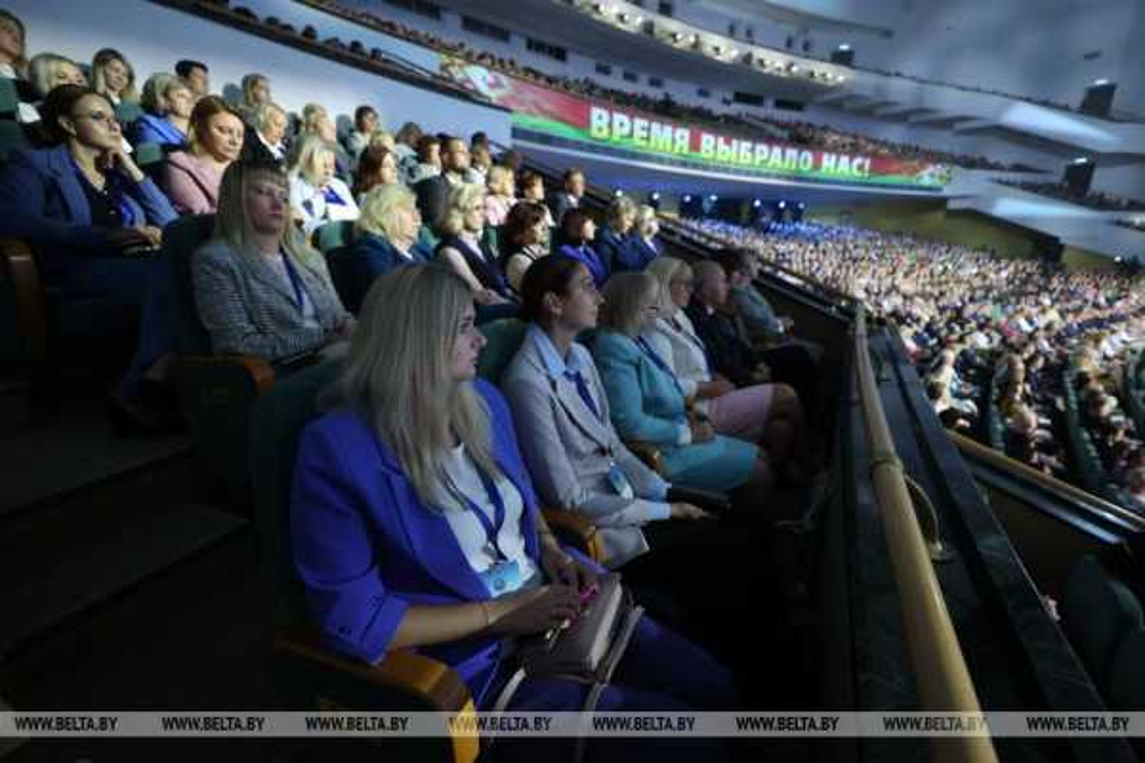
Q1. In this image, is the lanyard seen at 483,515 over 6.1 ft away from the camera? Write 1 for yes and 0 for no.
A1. 0

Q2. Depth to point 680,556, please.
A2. From where the picture was taken, point 680,556 is about 5.7 ft away.

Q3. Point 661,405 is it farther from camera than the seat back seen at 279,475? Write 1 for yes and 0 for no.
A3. 1

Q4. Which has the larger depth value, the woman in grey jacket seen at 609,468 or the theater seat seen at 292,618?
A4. Of the pair the woman in grey jacket seen at 609,468 and the theater seat seen at 292,618, the one farther out is the woman in grey jacket.

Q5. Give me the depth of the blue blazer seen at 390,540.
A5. Looking through the camera, the blue blazer seen at 390,540 is about 3.9 ft away.

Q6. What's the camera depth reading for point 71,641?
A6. The camera is separated from point 71,641 by 4.9 ft.

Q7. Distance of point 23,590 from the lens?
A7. The camera depth at point 23,590 is 5.0 ft.

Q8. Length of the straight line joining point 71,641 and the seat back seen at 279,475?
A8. Point 71,641 and the seat back seen at 279,475 sit about 2.6 ft from each other.

